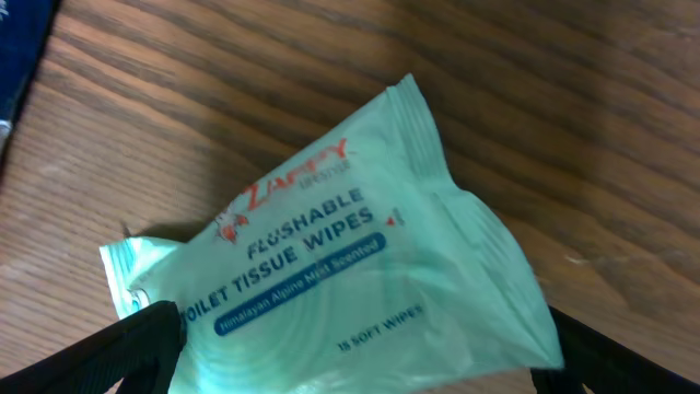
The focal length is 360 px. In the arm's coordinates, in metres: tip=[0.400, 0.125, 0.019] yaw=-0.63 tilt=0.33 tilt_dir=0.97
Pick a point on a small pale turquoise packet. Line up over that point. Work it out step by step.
Small pale turquoise packet: at (351, 286)
Going straight down, the gripper lands at: (349, 323)
Gap right in the picture ≈ 0.001 m
Gap up in the picture ≈ 0.013 m
Picture right, in the arm's axes = (cos(yaw), sin(yaw)) = (cos(-0.63), sin(-0.63)) = (0.808, -0.589)
Picture up, in the arm's axes = (-sin(yaw), cos(yaw)) = (0.589, 0.808)
Move = gap right * picture right + gap up * picture up = 0.001 * (0.808, -0.589) + 0.013 * (0.589, 0.808) = (0.008, 0.010) m
Target = tip + move = (0.400, 0.125) + (0.008, 0.010) = (0.408, 0.135) m
Distance to move = sqrt(0.008^2 + 0.010^2) = 0.013 m
Lined up before moving (within 0.02 m)? 0.013 < 0.02, so yes
